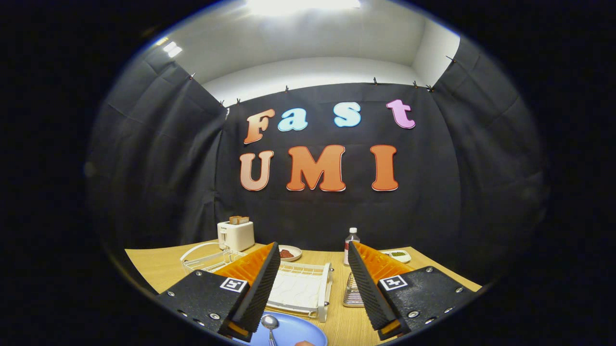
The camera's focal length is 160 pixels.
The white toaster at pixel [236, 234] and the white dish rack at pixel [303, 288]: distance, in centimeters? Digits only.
41.2
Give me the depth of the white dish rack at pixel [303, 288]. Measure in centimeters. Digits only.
35.7
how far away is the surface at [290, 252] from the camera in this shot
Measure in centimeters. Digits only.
66.2
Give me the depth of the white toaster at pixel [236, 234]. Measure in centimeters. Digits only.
60.7
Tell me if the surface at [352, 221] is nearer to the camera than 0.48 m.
no
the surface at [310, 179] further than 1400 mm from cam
no
